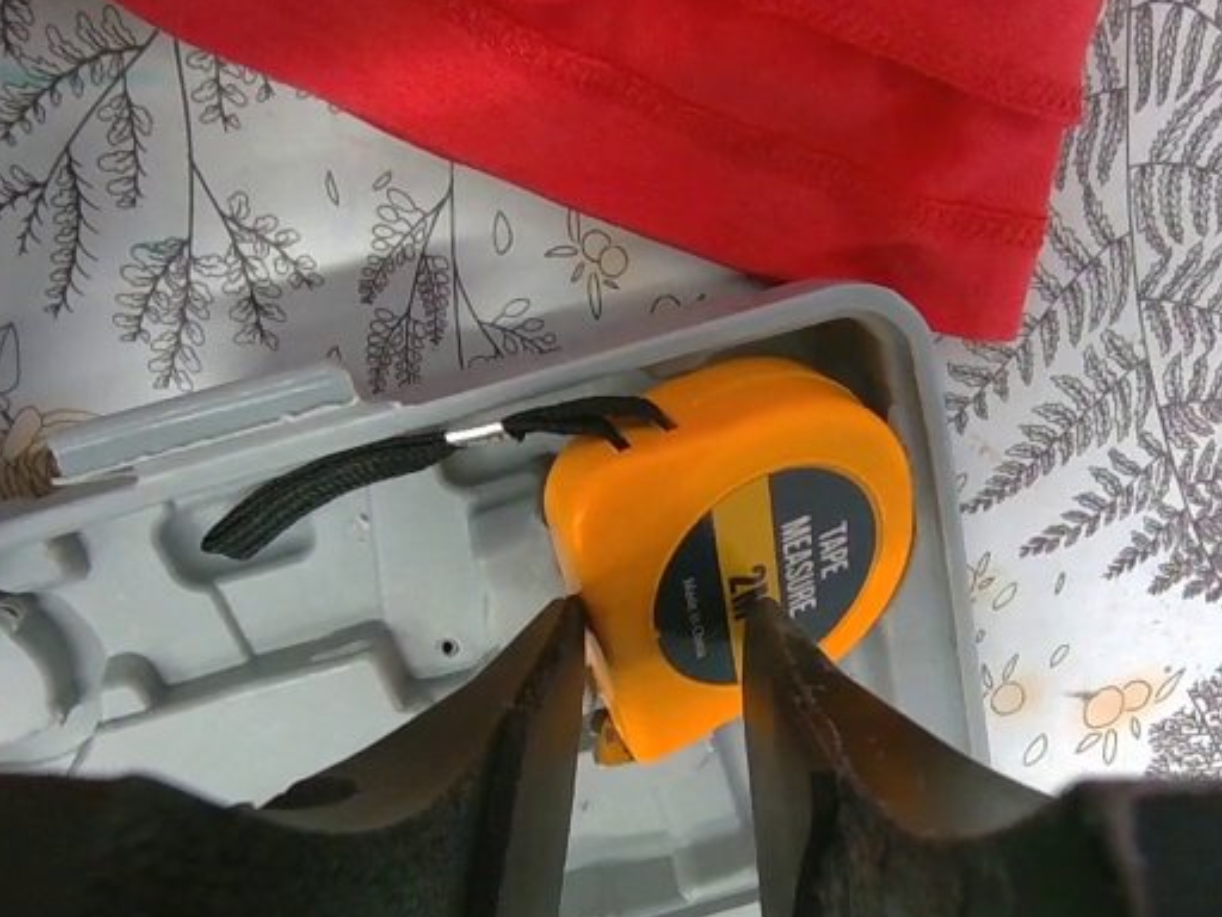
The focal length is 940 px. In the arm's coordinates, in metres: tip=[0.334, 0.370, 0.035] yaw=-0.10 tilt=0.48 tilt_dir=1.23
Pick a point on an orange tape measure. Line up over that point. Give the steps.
Orange tape measure: at (731, 545)
Where the gripper would land: (662, 612)
Error right in the image: about 0.010 m
Error up in the image: about 0.012 m
Image right, in the arm's axes = (cos(yaw), sin(yaw)) = (cos(-0.10), sin(-0.10)) = (0.995, -0.100)
Image up, in the arm's axes = (-sin(yaw), cos(yaw)) = (0.100, 0.995)
Move = error right * image right + error up * image up = 0.010 * (0.995, -0.100) + 0.012 * (0.100, 0.995) = (0.011, 0.011) m
Goal = tip + move = (0.334, 0.370) + (0.011, 0.011) = (0.345, 0.381) m
Distance to move = sqrt(0.011^2 + 0.011^2) = 0.016 m
Lined up before the move (within 0.02 m)? 0.016 < 0.02, so yes
